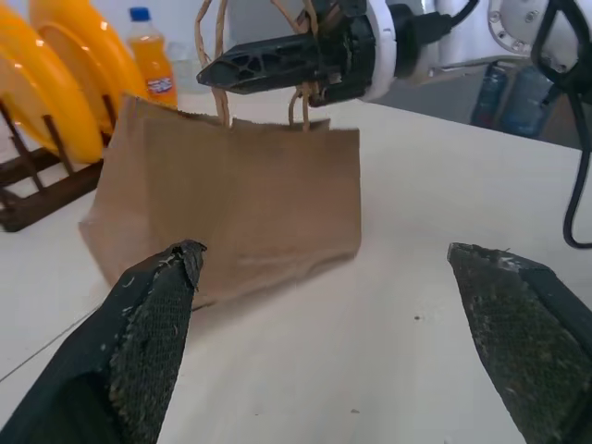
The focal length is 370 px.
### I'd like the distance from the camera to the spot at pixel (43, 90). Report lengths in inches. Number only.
13.1

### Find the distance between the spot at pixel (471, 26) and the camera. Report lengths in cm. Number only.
24.0

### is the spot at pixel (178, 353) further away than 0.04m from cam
Yes

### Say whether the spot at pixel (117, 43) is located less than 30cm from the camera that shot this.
No

